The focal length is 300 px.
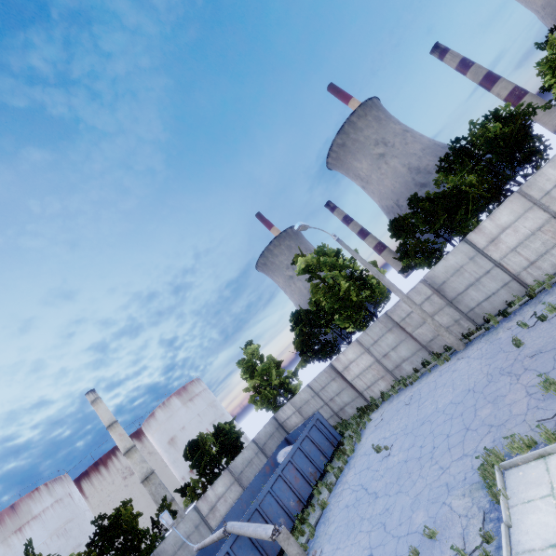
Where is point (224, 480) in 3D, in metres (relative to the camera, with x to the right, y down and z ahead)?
(-3.60, 13.78, 20.47)

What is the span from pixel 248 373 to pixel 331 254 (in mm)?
14107

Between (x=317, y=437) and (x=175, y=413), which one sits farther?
(x=175, y=413)

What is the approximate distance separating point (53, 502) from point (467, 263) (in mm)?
52032

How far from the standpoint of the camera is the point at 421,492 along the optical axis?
908 cm

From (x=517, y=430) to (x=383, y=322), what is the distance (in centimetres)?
1041

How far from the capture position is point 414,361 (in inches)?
701

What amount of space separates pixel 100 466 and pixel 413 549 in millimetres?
87381

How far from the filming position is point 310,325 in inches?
1085

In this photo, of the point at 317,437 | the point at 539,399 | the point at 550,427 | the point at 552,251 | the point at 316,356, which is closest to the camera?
the point at 550,427

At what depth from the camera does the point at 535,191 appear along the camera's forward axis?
12909 millimetres

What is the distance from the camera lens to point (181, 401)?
53.1 meters

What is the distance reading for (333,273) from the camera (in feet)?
67.7

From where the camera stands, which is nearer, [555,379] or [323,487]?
[555,379]

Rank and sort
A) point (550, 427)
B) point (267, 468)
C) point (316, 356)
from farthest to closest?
point (316, 356) > point (267, 468) > point (550, 427)

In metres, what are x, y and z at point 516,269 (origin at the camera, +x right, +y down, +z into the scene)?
(11.24, -0.40, 14.00)

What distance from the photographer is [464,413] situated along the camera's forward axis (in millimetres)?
10493

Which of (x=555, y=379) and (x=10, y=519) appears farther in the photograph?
(x=10, y=519)

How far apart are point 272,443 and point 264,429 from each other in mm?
1212

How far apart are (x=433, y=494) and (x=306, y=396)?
14855mm

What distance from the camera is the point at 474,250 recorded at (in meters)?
14.7

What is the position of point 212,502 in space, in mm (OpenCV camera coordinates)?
(-4161, 14378, 19243)

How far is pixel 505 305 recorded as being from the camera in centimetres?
1462
